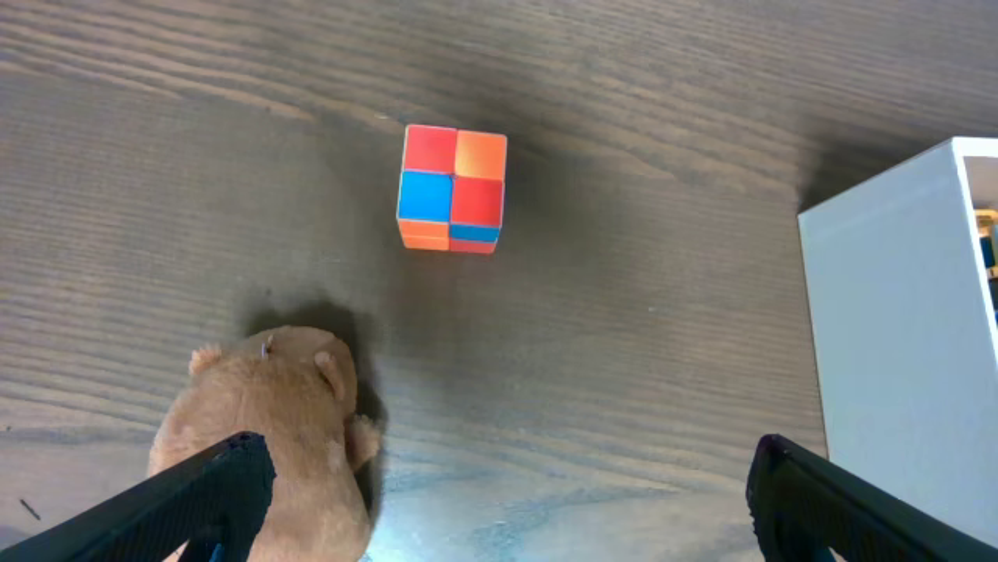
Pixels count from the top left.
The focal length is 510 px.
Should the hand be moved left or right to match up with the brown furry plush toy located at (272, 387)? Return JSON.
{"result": "left"}
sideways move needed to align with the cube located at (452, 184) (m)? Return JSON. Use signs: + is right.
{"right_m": -0.023}
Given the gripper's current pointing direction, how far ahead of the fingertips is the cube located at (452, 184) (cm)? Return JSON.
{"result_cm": 16.7}
